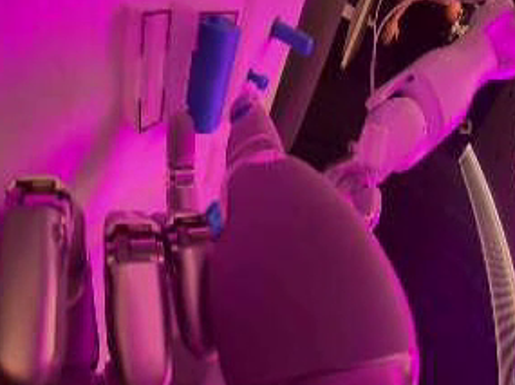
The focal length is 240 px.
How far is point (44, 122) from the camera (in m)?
0.088
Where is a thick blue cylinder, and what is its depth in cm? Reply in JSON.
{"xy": [215, 51], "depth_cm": 13.0}
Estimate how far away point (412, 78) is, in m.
0.315
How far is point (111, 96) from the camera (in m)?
0.116
